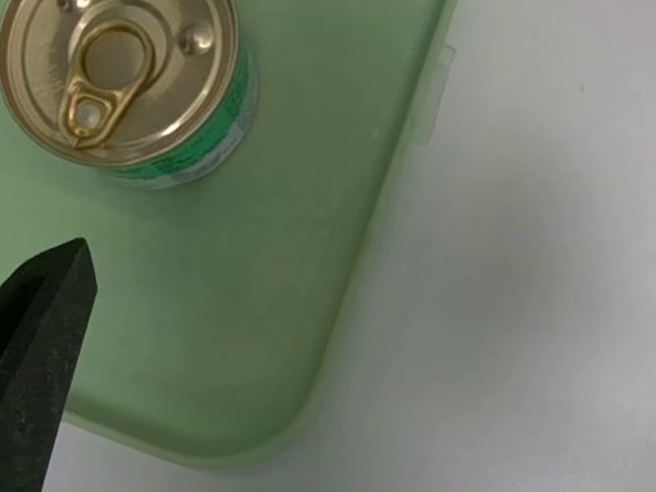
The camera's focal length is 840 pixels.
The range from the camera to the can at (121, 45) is 224 mm.
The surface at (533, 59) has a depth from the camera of 248 mm.
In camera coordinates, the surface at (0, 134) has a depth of 262 mm.
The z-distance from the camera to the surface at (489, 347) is 235 mm.
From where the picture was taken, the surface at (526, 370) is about 232 mm away.
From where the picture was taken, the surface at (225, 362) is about 241 mm away.
